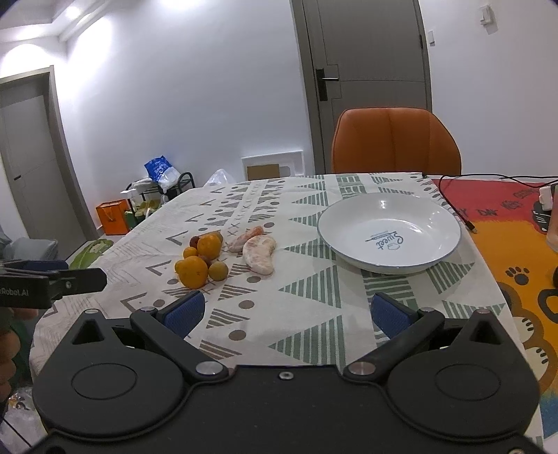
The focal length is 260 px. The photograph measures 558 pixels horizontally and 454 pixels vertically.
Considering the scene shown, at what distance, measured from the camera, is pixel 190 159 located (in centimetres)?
196.3

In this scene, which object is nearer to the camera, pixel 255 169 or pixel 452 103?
pixel 452 103

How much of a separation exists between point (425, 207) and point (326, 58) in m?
1.55

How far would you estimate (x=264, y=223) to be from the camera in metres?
0.46

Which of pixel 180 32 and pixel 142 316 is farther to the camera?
pixel 180 32

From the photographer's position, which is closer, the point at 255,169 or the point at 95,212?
the point at 255,169

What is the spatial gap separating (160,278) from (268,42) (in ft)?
5.72

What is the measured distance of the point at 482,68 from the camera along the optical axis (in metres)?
0.74

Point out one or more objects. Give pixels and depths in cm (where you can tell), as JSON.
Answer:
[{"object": "white plate", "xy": [348, 251]}, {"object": "pomelo segment", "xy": [259, 254], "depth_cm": 36.2}, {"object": "red-orange mat", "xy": [516, 244]}]

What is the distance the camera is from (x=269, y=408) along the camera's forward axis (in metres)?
0.04

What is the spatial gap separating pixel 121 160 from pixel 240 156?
1.23m

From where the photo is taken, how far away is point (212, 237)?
387mm

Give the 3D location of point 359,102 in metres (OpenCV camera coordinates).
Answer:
(0.491, -0.870, 1.573)

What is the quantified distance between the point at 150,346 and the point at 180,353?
0.01 metres

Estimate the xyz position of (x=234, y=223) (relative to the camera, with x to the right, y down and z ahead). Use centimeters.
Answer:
(-9.5, -1.3, 46.7)

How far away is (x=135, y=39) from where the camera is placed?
145.9cm

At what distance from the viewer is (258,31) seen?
1.41m

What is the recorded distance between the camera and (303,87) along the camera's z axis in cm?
158.3
